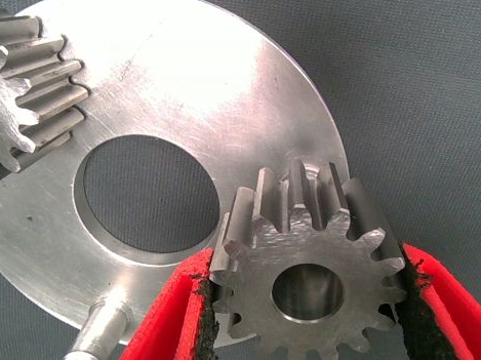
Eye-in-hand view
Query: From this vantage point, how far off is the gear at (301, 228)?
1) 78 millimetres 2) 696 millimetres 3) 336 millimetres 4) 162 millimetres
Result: 1)
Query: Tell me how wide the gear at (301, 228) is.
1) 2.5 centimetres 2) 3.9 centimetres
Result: 2)
